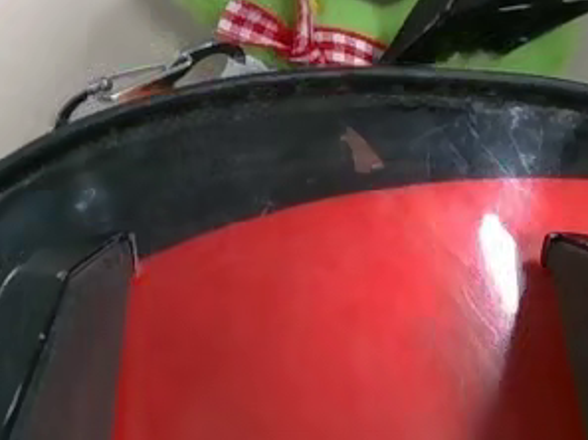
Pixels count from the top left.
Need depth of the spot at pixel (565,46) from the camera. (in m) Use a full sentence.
The camera is separated from the spot at pixel (565,46) by 0.147m.

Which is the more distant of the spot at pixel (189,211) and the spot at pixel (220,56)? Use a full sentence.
Between the spot at pixel (189,211) and the spot at pixel (220,56), the more distant from the lens is the spot at pixel (220,56).

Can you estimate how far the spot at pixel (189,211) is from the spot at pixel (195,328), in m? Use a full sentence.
The Euclidean distance from the spot at pixel (195,328) to the spot at pixel (189,211) measures 0.018m.

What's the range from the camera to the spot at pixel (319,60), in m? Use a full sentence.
Measured from the camera, the spot at pixel (319,60) is 0.133m away.

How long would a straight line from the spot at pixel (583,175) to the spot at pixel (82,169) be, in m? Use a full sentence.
The straight-line distance between the spot at pixel (583,175) and the spot at pixel (82,169) is 0.074m.

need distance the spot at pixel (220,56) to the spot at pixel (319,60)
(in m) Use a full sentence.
The vector from the spot at pixel (220,56) to the spot at pixel (319,60) has a length of 0.019m.

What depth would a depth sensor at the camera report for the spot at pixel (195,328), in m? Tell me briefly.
The spot at pixel (195,328) is at a depth of 0.108m.

